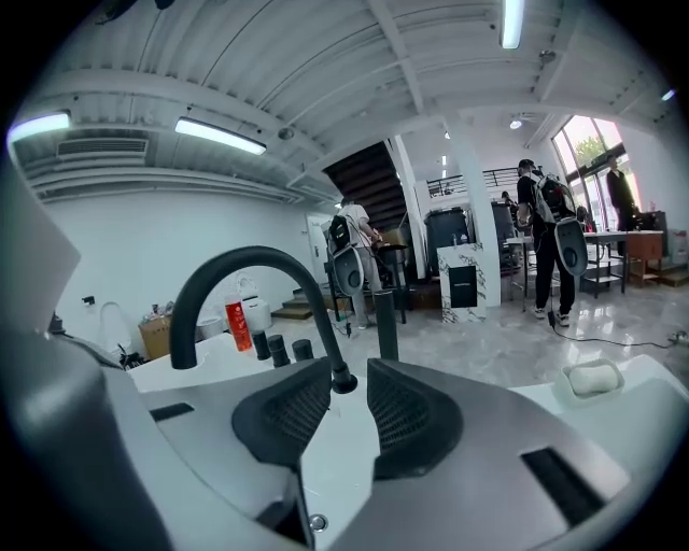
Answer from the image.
the faucet near [258, 256] camera range:
0.18 m.
the point at [323, 141] depth from viewpoint:
2.61 m.
distant one of the point at [229, 241], the point at [313, 129]:
The point at [229, 241].
the point at [216, 213] depth value:
2.70 m.
the point at [329, 297] z-depth:
3.41 m.
distance the point at [323, 141] to the faucet near [258, 256]:
3.52 m.
